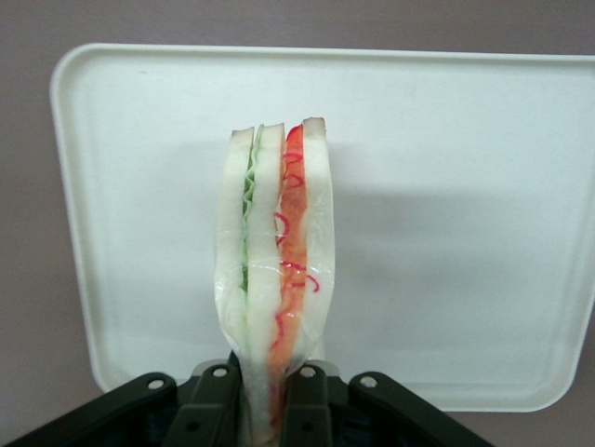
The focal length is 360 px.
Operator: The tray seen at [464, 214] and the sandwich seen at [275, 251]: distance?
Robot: Approx. 7.2 in
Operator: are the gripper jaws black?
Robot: yes, black
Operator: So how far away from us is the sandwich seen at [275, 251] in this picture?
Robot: Approx. 5.1 in
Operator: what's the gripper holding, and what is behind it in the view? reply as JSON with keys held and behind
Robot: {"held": "sandwich", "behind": "white tray"}
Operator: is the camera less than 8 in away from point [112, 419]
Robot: Yes
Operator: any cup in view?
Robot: no, no cup
